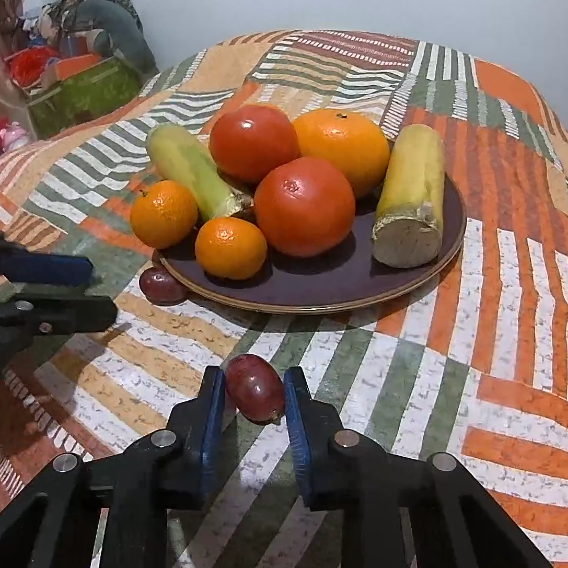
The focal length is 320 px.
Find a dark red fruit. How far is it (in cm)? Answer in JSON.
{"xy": [252, 381], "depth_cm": 11.3}
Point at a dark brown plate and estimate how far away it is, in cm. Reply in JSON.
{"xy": [345, 277], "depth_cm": 15.4}
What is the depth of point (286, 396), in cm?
10.6
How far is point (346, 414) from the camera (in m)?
0.114
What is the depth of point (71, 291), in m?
0.181
